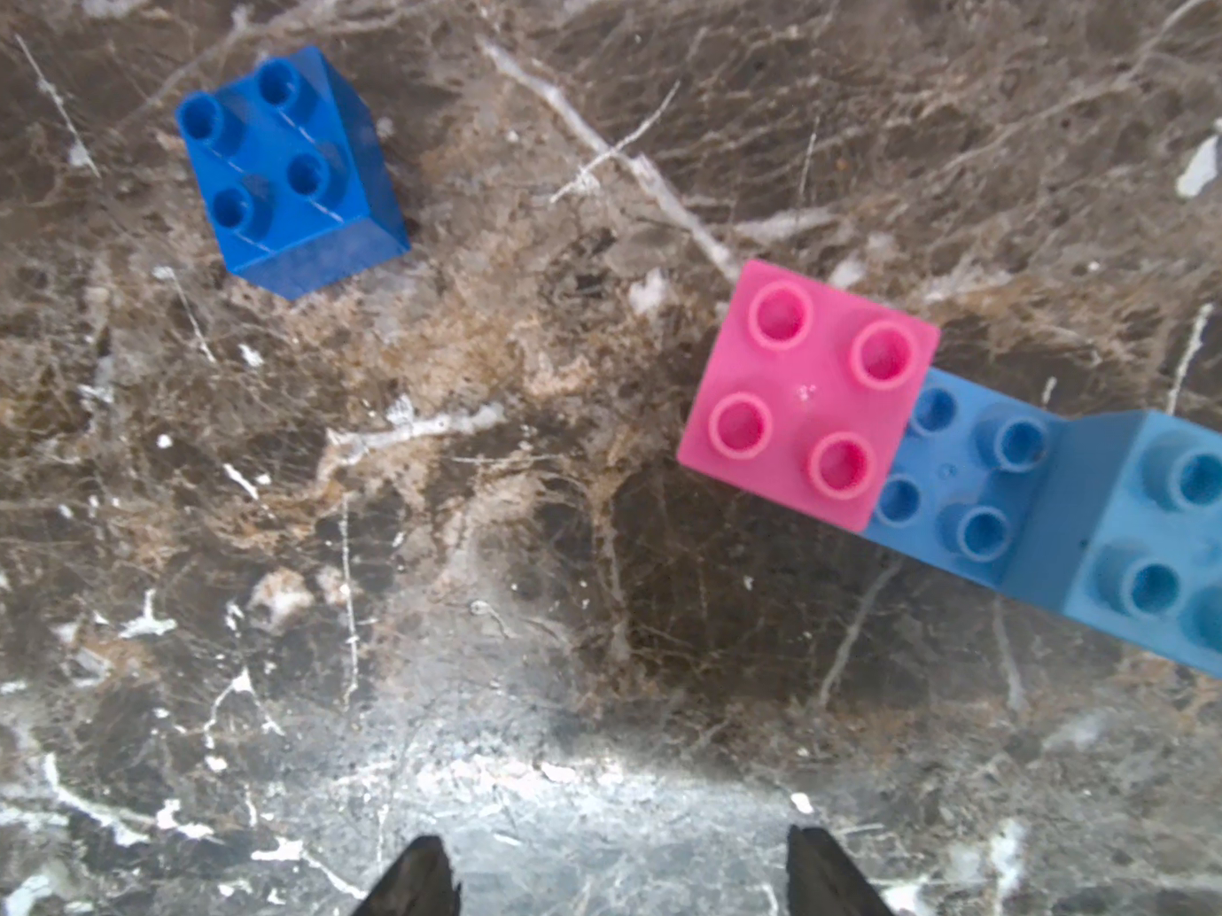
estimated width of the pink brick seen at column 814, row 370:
3.2 centimetres
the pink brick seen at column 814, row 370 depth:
9.3 centimetres
